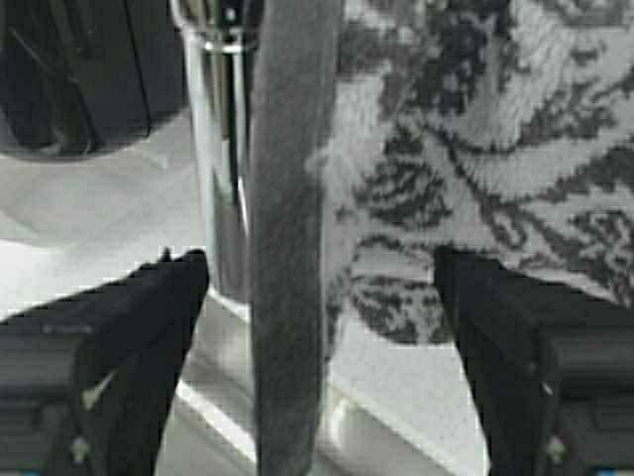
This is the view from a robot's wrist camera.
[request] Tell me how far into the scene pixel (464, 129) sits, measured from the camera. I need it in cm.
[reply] Pixel (464, 129) sits about 17.5 cm away.
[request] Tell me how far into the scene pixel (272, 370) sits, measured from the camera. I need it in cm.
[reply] Pixel (272, 370) sits about 13.9 cm away.
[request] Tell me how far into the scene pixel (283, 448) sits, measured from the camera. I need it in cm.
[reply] Pixel (283, 448) sits about 14.8 cm away.
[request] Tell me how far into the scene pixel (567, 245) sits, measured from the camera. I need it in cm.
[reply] Pixel (567, 245) sits about 20.3 cm away.
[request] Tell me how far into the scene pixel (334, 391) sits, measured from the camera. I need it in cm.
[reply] Pixel (334, 391) sits about 34.2 cm away.
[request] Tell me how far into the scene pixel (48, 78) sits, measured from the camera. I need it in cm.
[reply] Pixel (48, 78) sits about 30.4 cm away.
